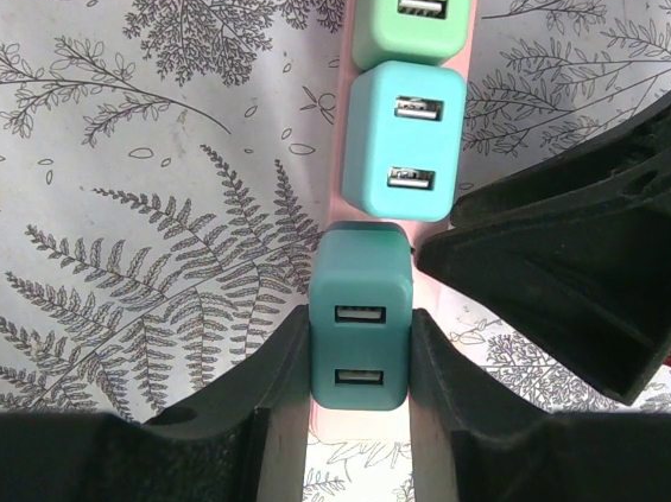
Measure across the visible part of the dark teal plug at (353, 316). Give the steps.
Real span ≈ 2.5 cm
Edges: (309, 316), (411, 316)
Apparent span = 411 − 309 = 102 px
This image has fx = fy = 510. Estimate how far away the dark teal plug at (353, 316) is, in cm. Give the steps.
Distance = focal length × real span ÷ apparent span = 510 × 2.5 ÷ 102 = 12.5 cm
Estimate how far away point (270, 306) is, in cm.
21.0
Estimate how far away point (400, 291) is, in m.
0.12
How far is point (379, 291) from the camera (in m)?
0.12
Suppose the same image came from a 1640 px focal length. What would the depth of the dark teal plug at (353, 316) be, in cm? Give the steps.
Distance = focal length × real span ÷ apparent span = 1640 × 2.5 ÷ 102 = 40.2 cm
